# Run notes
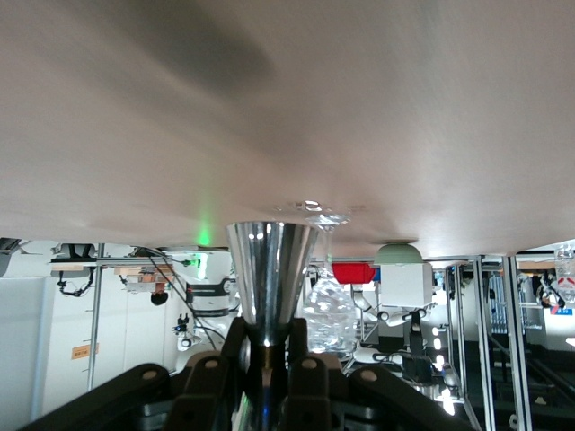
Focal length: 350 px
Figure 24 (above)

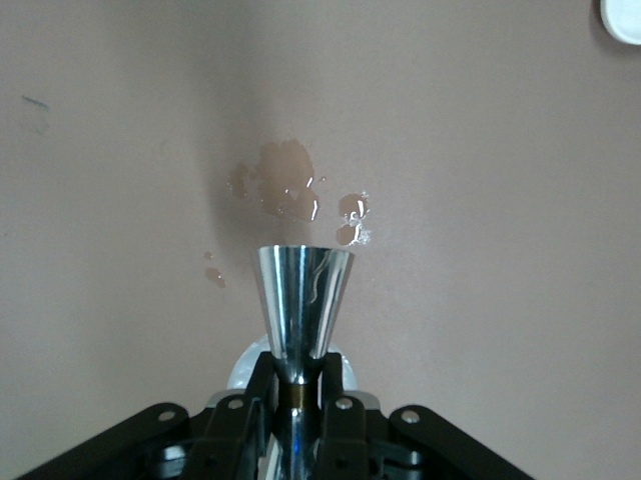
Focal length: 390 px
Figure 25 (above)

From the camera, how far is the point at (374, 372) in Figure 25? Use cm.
39.6 centimeters
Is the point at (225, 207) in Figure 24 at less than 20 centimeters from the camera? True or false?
false
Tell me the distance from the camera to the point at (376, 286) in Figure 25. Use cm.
35.9 centimeters
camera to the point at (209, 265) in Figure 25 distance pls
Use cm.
34.8 centimeters
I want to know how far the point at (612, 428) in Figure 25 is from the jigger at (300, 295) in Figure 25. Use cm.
47.9 centimeters
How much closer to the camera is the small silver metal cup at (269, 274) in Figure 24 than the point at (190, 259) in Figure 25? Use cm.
21.3 centimeters
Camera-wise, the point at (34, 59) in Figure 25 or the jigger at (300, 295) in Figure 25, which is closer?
the jigger at (300, 295) in Figure 25
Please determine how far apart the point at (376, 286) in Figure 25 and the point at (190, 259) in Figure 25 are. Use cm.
16.9 centimeters
